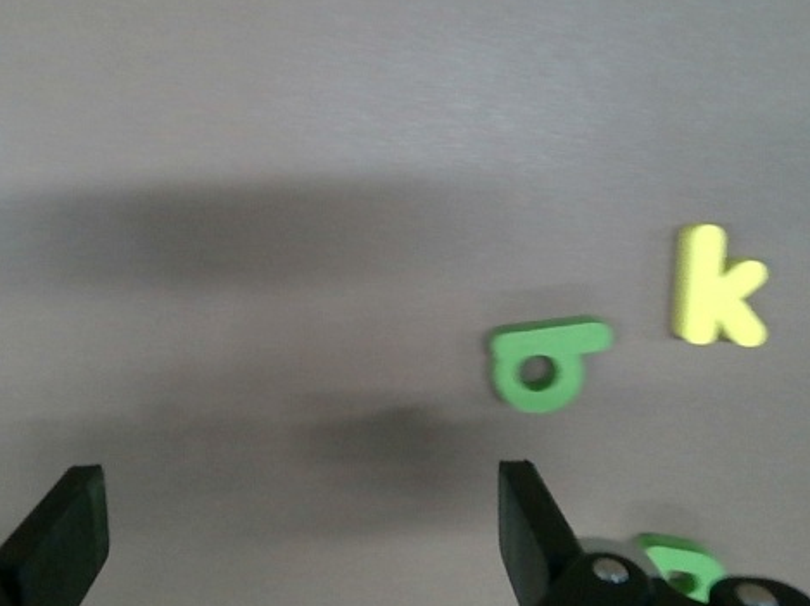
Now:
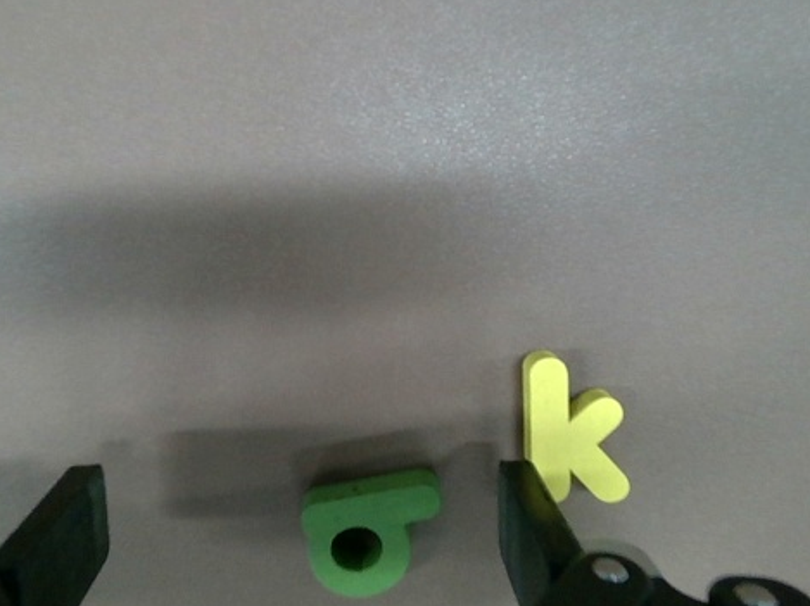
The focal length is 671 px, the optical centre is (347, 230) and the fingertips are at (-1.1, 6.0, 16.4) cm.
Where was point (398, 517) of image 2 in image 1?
[574, 348]
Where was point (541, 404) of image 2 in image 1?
[698, 263]
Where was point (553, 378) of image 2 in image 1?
[711, 241]
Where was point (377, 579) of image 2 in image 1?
[554, 397]
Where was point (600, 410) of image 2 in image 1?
[748, 269]
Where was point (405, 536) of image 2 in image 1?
[578, 364]
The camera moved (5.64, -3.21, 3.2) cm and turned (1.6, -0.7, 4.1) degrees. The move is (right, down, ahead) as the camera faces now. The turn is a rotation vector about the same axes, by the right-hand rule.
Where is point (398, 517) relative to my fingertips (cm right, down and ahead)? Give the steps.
Match in image 1: (574, 348)
Lens distortion: small
Corrected for the turn = (574, 348) rotated by (-1.6, 0.7, -4.1) degrees = (593, 351)
Shift in x = 593 - 398 = 195 px
Pixels from centre = 593 - 347 = 246 px
Depth = (focal length * move right - pixels from centre * move ahead) / shift = (671 * 5.64 - 246 * 3.2) / 195 = (3784.44 - 787.2) / 195 = 2997.24 / 195 = 15.4 cm
Right of the camera = (x - centre x) * depth / focal length = (398 - 347) * 15.4 / 671 = 1.2 cm
Down from the camera = (y - centre y) * depth / focal length = (517 - 230) * 15.4 / 671 = 6.6 cm
Offset = (right, down, depth) - fingertips = (1.2, 6.6, 15.4) - (-1.1, 6.0, 16.4) = (2.3, 0.6, -1.0) cm
Between the fingers? maybe
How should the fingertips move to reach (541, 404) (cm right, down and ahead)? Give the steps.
Match in image 1: (698, 263)
Lens distortion: small
Corrected for the turn = (698, 263) rotated by (-1.6, 0.7, -4.1) degrees = (711, 256)
Shift in x = 711 - 541 = 170 px
Pixels from centre = 711 - 347 = 364 px
Depth = (focal length * move right - pixels from centre * move ahead) / shift = (671 * 5.64 - 364 * 3.2) / 170 = (3784.44 - 1164.8) / 170 = 2619.64 / 170 = 15.4 cm
Right of the camera = (x - centre x) * depth / focal length = (541 - 347) * 15.4 / 671 = 4.5 cm
Down from the camera = (y - centre y) * depth / focal length = (404 - 230) * 15.4 / 671 = 4.0 cm
Offset = (right, down, depth) - fingertips = (4.5, 4.0, 15.4) - (-1.1, 6.0, 16.4) = (5.6, -2.0, -1.0) cm
Between the fingers? no
